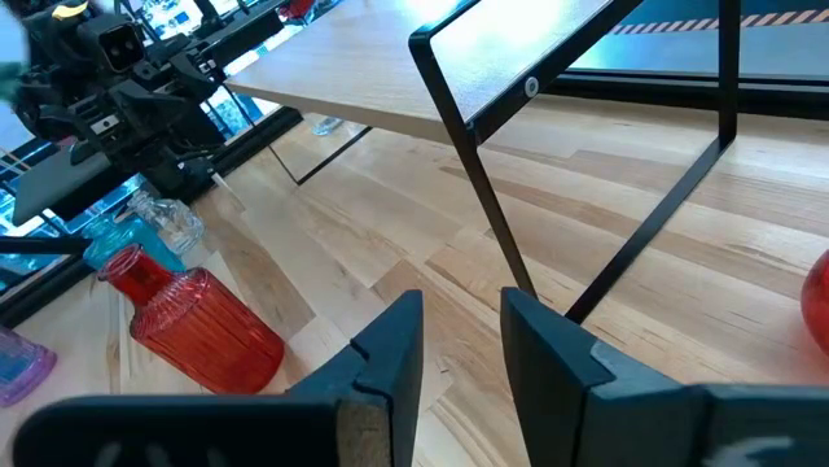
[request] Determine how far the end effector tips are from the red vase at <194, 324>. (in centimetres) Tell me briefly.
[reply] Right now, the red vase at <194, 324> is 22.7 cm from the gripper tips.
